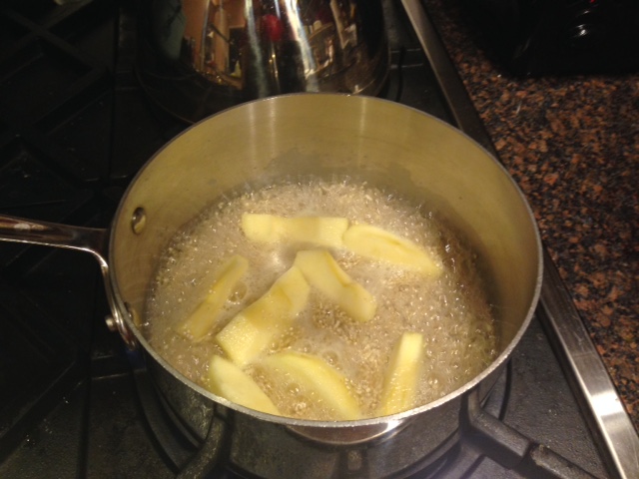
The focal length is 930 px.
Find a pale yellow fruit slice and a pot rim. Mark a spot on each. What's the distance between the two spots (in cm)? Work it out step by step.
Pale yellow fruit slice: at (295, 229), depth: about 52.9 cm
Pot rim: at (309, 421), depth: about 36.1 cm
Difference across the image: about 7.8 cm
Depth difference = 52.9 - 36.1 = 16.8 cm
Distance = sqrt(difference across the image^2 + depth difference^2) = sqrt(7.8^2 + 16.8^2) = 18.5 cm
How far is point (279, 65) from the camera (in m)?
0.50
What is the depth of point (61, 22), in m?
0.60
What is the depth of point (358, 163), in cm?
54.4
